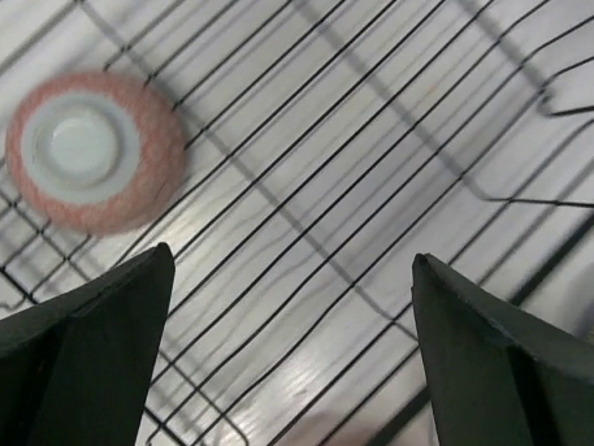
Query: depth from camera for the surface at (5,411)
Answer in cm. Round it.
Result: ~7 cm
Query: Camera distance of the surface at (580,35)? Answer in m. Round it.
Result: ~0.41 m
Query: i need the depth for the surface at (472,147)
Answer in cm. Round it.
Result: ~40 cm
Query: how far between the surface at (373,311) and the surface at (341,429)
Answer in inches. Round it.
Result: ~4 in
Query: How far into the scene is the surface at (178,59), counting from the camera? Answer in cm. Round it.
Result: ~38 cm
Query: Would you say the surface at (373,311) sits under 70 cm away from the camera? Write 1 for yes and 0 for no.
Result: 1
